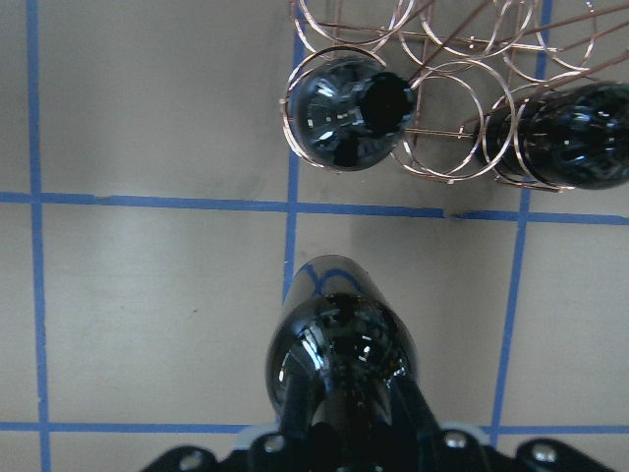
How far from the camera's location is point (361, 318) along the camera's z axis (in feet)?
0.649

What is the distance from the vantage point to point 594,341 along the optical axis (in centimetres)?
49.6

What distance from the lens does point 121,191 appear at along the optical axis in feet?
1.435

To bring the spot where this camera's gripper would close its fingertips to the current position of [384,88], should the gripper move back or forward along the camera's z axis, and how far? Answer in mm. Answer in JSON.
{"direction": "forward", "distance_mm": 31}

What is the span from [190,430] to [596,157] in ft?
1.472

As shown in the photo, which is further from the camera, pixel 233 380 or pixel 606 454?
pixel 606 454

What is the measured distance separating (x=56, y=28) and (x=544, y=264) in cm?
52.9

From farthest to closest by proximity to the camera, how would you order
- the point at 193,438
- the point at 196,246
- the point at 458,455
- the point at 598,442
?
the point at 598,442 > the point at 193,438 > the point at 196,246 > the point at 458,455

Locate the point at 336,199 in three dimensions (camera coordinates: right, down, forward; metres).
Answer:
(0.016, -0.034, 0.452)

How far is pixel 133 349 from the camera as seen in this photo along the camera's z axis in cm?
46.3

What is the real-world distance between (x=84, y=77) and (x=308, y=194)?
0.234 m

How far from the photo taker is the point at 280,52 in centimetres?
42.7

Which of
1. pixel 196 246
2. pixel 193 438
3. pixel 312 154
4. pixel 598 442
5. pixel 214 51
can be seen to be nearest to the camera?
pixel 312 154

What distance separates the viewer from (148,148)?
43.3cm

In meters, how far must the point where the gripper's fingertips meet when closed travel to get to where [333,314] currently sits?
0.047

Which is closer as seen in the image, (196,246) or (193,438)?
(196,246)

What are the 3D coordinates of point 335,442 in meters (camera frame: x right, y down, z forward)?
(0.004, 0.058, 0.124)

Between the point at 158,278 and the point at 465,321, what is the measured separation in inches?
12.60

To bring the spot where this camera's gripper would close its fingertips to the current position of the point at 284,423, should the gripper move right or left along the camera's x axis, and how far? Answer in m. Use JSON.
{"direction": "left", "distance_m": 0.021}

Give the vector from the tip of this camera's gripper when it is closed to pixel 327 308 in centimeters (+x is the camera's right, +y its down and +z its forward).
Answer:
(-0.8, -2.6, 4.4)

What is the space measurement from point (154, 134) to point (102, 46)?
0.090m

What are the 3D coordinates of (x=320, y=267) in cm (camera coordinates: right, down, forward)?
(0.0, 2.3, 30.0)

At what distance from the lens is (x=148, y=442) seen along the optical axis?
1.576 ft

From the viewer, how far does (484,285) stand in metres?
0.477

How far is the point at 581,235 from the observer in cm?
47.6

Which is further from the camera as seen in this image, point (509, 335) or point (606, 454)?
point (606, 454)

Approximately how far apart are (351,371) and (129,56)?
37.8cm
